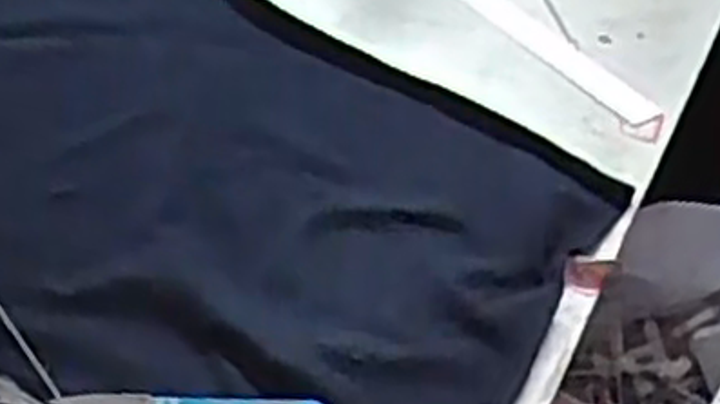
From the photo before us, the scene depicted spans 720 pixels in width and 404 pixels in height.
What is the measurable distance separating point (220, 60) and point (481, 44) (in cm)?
18.2

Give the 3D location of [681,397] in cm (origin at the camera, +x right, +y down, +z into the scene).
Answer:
(24.4, 14.9, 91.9)

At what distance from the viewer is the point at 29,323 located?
0.56 metres

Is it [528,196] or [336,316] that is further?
[528,196]

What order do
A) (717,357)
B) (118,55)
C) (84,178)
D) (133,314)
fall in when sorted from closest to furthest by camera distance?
1. (133,314)
2. (84,178)
3. (118,55)
4. (717,357)

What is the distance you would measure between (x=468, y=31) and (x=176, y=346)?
0.35 meters

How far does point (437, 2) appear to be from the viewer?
835 millimetres

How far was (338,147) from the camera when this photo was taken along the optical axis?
68.6 cm

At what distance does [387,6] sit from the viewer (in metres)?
0.81

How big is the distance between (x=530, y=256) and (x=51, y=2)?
34.9 cm

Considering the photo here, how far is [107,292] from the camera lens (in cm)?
57.3

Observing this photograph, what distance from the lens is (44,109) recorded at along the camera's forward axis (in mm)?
672

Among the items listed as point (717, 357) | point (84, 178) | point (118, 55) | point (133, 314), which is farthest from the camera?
point (717, 357)

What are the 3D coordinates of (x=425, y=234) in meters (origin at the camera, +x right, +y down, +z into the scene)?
(0.035, 0.018, 0.644)

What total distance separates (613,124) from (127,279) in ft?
1.08

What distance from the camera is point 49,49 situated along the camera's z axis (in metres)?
0.72

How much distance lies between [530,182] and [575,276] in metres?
0.08

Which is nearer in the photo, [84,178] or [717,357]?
[84,178]

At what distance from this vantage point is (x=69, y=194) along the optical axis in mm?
619

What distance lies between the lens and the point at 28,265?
0.58m

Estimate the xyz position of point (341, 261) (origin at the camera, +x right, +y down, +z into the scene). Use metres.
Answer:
(-0.010, 0.031, 0.621)

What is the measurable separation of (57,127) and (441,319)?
9.57 inches
